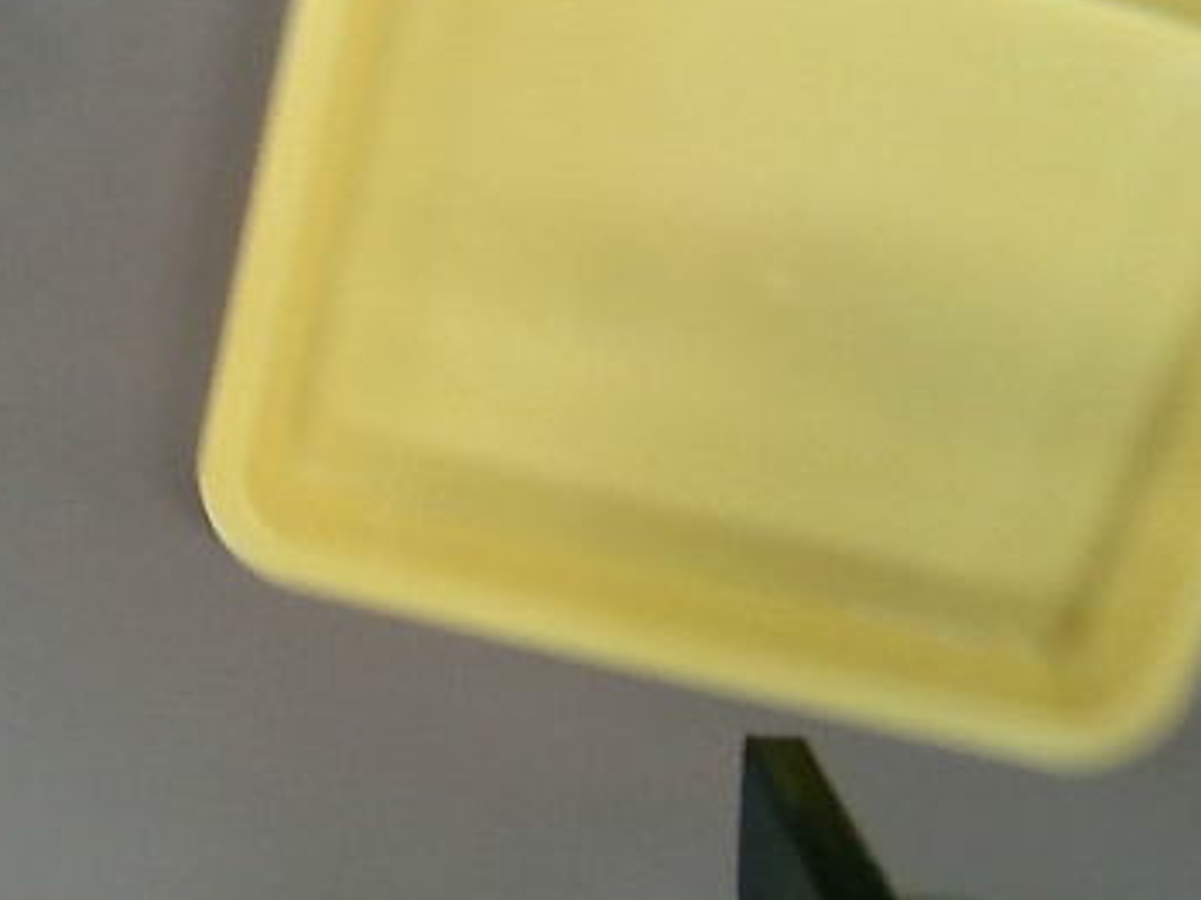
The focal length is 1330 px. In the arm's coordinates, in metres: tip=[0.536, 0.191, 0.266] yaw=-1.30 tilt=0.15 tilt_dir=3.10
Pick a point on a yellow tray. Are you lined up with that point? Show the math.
Yellow tray: pixel (822, 248)
Going straight down, the gripper lands at: (450, 251)
Offset right in the image ~ 0.119 m
Offset up in the image ~ 0.001 m
Image right, in the arm's axes = (cos(yaw), sin(yaw)) = (cos(-1.30), sin(-1.30)) = (0.267, -0.964)
Image up, in the arm's axes = (-sin(yaw), cos(yaw)) = (0.964, 0.267)
Move = offset right * image right + offset up * image up = 0.119 * (0.267, -0.964) + 0.001 * (0.964, 0.267) = (0.033, -0.114) m
New position = tip + move = (0.536, 0.191) + (0.033, -0.114) = (0.569, 0.077) m
Distance to move = sqrt(0.033**2 + (-0.114)**2) = 0.119 m
Lined up (within 0.02 m)? 0.119 >= 0.02, so no
